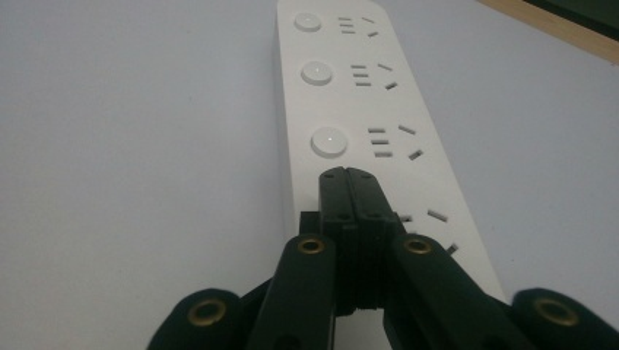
What is the distance between the camera and the round button @ x=329, y=140?
135 millimeters
Give the pixel coordinates of a power strip.
x=358, y=94
What depth would a depth sensor at the camera report for point x=120, y=142?
159 millimeters
